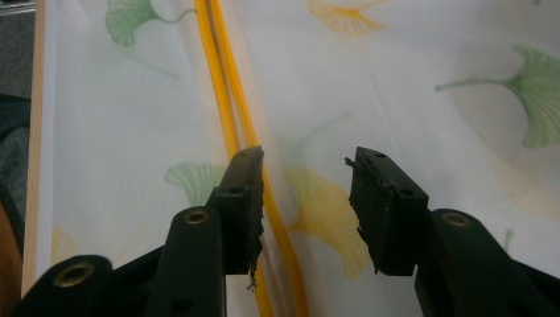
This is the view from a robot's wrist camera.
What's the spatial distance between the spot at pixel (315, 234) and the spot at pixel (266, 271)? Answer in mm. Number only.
28
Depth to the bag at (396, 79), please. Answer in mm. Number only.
165
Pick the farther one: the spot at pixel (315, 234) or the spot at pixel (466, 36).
spot at pixel (466, 36)
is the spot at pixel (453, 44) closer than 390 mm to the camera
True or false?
true
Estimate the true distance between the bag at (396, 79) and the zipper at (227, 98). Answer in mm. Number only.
98
